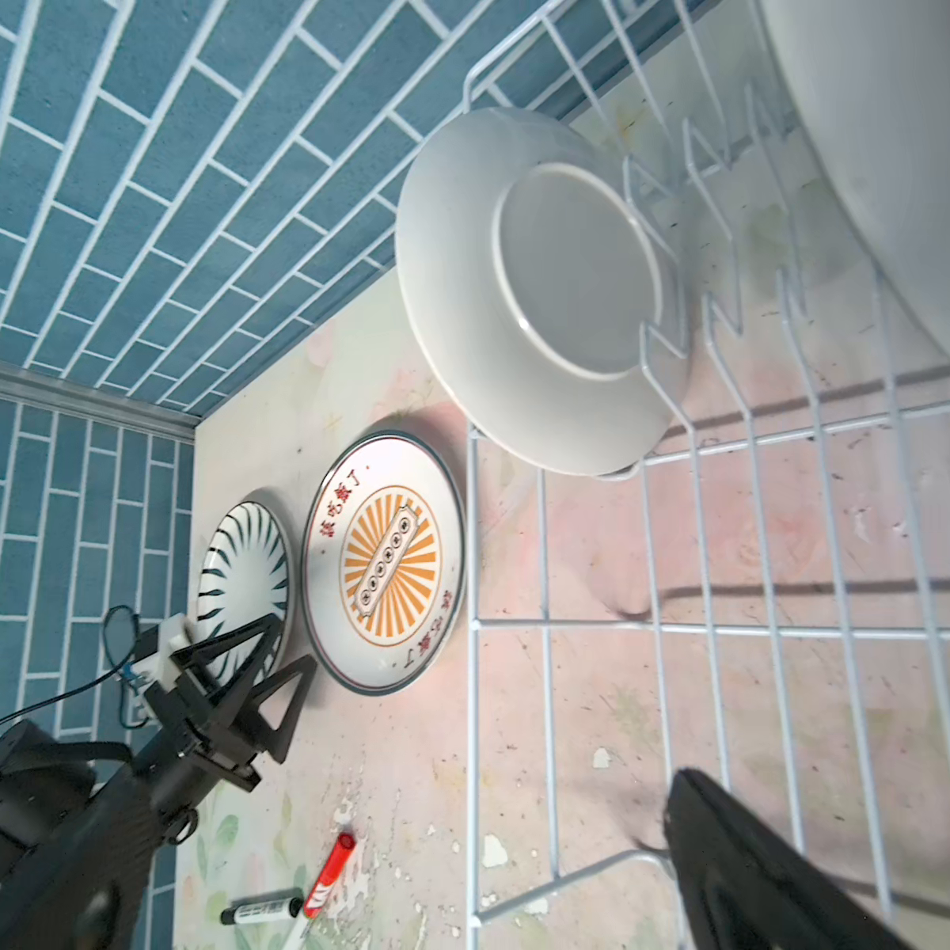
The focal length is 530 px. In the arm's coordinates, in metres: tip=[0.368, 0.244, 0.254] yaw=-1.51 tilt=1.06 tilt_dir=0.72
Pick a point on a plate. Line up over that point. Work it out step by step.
Plate: pixel (381, 568)
Going straight down, the gripper lands at: (772, 718)
Offset right in the image: about -0.272 m
Offset up in the image: about 0.101 m
Image right, in the arm's axes = (cos(yaw), sin(yaw)) = (cos(-1.51), sin(-1.51)) = (0.061, -0.998)
Image up, in the arm's axes = (-sin(yaw), cos(yaw)) = (0.998, 0.061)
Move = offset right * image right + offset up * image up = -0.272 * (0.061, -0.998) + 0.101 * (0.998, 0.061) = (0.084, 0.278) m
New position = tip + move = (0.368, 0.244) + (0.084, 0.278) = (0.452, 0.522) m
Distance to move = sqrt(0.084^2 + 0.278^2) = 0.290 m
Lined up to begin with (within 0.02 m)? 0.290 >= 0.02, so no
